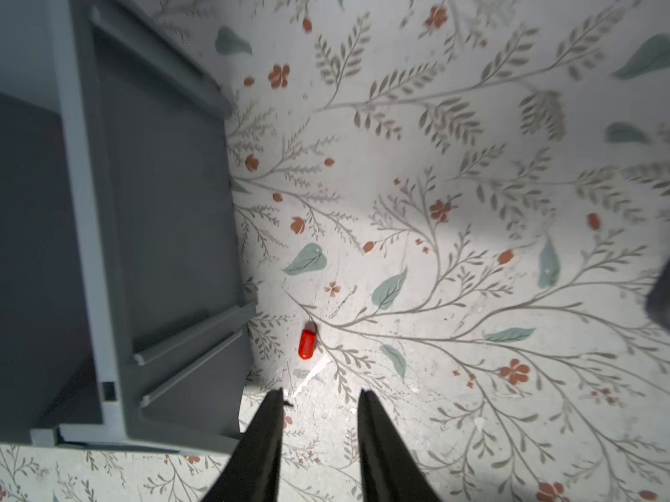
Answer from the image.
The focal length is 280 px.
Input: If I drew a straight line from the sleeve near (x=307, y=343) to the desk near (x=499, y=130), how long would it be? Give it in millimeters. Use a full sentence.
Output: The straight-line distance between the sleeve near (x=307, y=343) and the desk near (x=499, y=130) is 179 millimeters.
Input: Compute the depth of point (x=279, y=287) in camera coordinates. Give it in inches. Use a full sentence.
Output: The range from the camera to point (x=279, y=287) is 8.1 inches.
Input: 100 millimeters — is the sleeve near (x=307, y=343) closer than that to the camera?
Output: no
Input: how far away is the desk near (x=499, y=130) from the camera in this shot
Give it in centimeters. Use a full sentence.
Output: The distance from the camera to the desk near (x=499, y=130) is 17.7 centimeters.
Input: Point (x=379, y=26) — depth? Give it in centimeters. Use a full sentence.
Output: The depth of point (x=379, y=26) is 18.5 centimeters.
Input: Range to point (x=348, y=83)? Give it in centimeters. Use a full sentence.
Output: Along the camera's viewing axis, point (x=348, y=83) is 19.0 centimeters out.
